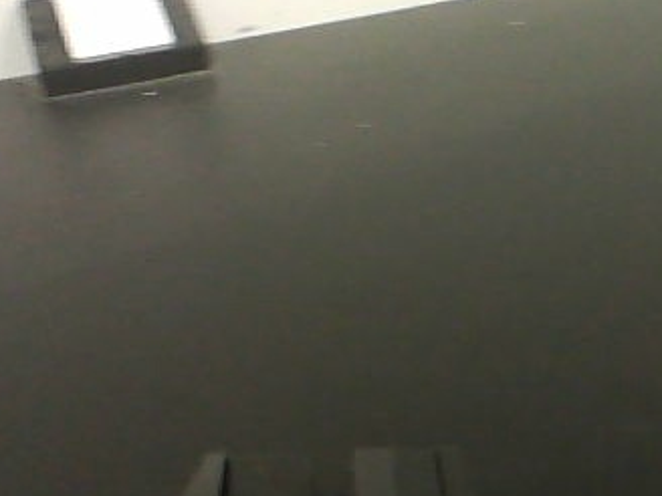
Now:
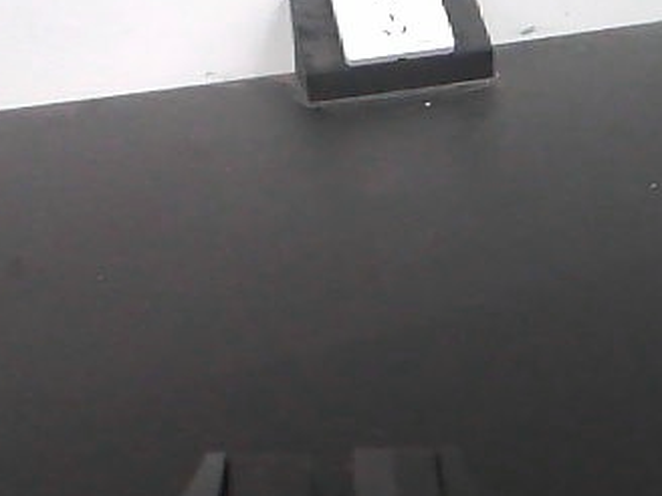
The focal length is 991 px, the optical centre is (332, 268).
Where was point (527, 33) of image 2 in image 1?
[245, 31]
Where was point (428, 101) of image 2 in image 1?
[155, 92]
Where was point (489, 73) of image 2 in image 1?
[204, 66]
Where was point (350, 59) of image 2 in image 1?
[77, 57]
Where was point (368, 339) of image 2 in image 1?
[71, 273]
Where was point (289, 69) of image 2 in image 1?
[26, 71]
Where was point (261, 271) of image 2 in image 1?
out of view
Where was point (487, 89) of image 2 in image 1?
[206, 80]
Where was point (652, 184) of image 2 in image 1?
[324, 141]
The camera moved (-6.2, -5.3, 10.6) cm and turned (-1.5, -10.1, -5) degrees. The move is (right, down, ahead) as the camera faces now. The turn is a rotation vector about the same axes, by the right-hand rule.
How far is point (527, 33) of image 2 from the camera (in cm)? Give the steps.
Match in image 1: (245, 31)
Lens distortion: small
Without the rotation = (245, 31) rotated by (1.5, 10.1, 5) degrees = (442, 4)
Disparity in x = 442 - 527 = -85 px
Pixels from centre = 442 - 332 = 110 px
Depth = (focal length * move right - pixels from centre * move ahead) / disparity = (991 * (-6.2) - 110 * 10.6) / (-85) = (-6144.2 - 1166) / (-85) = -7310.2 / (-85) = 86.0 cm
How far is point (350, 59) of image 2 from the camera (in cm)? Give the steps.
Match in image 1: (77, 57)
Lens distortion: small
Without the rotation = (77, 57) rotated by (1.5, 10.1, 5) degrees = (276, 22)
Disparity in x = 276 - 350 = -74 px
Pixels from centre = 276 - 332 = -56 px
Depth = (focal length * move right - pixels from centre * move ahead) / disparity = (991 * (-6.2) - (-56) * 10.6) / (-74) = (-6144.2 - (-593.6)) / (-74) = -5550.6 / (-74) = 75.0 cm
